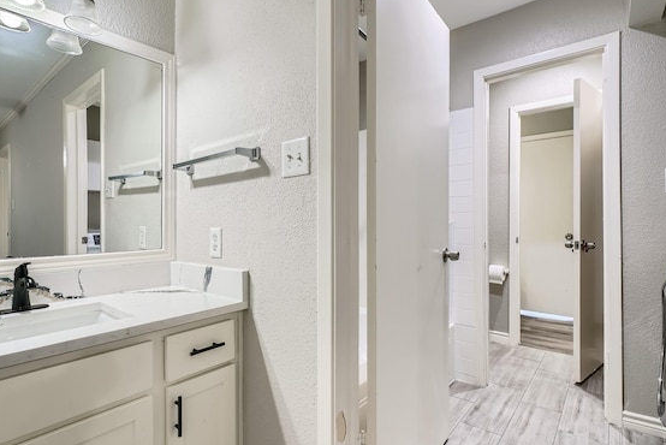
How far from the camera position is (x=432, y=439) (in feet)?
5.05

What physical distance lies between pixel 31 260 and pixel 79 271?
0.14 m

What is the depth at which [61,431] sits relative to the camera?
776 mm

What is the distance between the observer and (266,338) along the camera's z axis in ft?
3.61

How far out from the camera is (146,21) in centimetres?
140

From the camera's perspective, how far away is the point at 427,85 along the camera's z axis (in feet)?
4.72

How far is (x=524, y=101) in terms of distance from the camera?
2923mm

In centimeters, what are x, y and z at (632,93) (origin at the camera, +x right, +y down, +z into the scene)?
(154, -67, 179)

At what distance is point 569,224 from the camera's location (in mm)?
3693

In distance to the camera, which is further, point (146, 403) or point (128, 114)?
point (128, 114)

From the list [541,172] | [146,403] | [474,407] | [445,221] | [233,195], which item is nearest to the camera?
[146,403]

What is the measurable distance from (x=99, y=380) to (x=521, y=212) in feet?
13.8

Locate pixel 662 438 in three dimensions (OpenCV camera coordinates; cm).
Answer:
(162, 106, 176)

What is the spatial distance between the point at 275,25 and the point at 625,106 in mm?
1855

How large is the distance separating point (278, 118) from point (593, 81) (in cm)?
298

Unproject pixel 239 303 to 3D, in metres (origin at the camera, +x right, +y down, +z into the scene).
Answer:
(-0.31, 0.27, 1.13)

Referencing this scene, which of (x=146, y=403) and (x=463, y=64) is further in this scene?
(x=463, y=64)

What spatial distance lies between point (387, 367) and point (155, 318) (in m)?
0.75

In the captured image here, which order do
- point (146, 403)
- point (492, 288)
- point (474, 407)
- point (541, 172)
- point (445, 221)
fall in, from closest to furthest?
point (146, 403) < point (445, 221) < point (474, 407) < point (492, 288) < point (541, 172)

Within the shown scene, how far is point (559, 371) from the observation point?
99.4 inches

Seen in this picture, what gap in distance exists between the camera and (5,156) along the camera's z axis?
1117mm

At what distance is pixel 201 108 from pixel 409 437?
59.6 inches

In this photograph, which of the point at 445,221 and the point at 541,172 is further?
the point at 541,172
